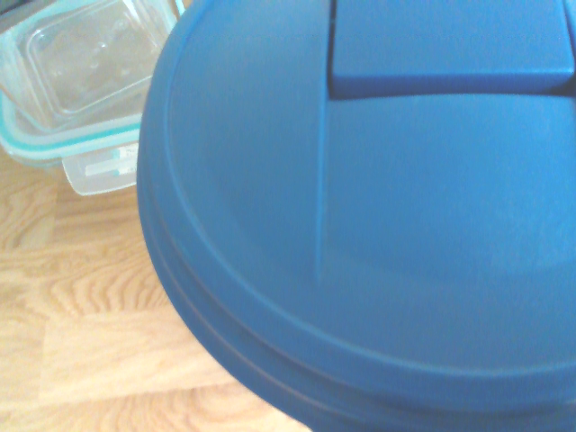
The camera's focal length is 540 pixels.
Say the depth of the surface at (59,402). 32.0 cm.
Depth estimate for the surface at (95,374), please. 32.7 cm.
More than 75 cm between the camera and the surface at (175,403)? No.
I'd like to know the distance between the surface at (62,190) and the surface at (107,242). 5.6 cm.
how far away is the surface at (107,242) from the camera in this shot 36.5 cm.
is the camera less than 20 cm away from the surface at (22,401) No.
